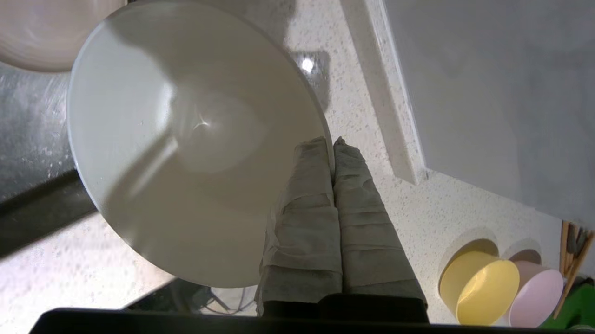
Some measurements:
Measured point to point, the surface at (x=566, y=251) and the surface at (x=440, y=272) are 0.259 m apart.
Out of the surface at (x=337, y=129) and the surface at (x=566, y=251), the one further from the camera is the surface at (x=566, y=251).
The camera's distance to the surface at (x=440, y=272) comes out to 0.444 m.
